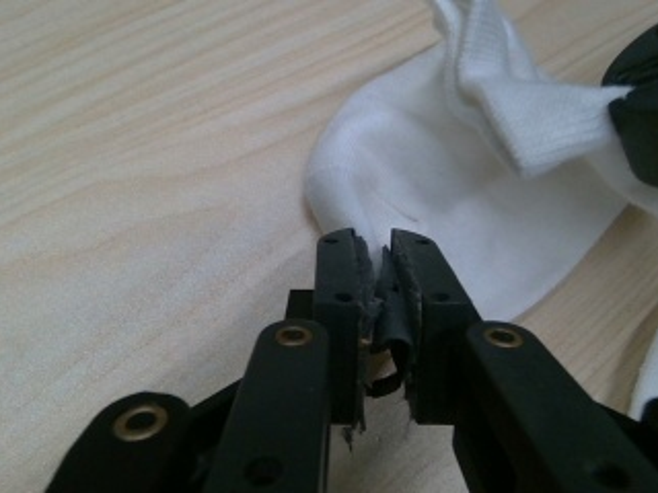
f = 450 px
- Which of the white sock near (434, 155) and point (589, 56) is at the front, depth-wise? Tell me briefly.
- Looks like the white sock near (434, 155).
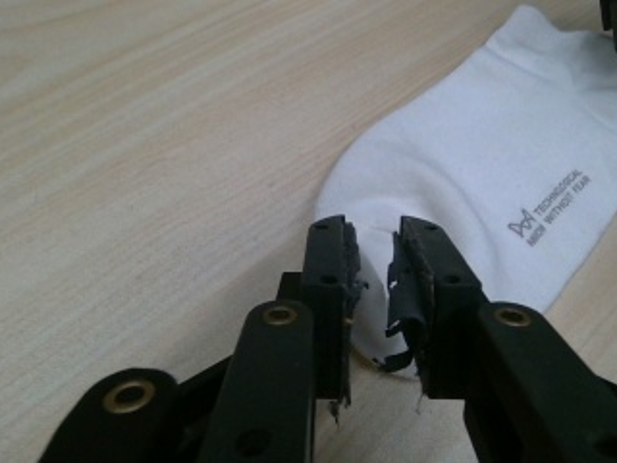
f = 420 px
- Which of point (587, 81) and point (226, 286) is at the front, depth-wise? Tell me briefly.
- Looks like point (226, 286).
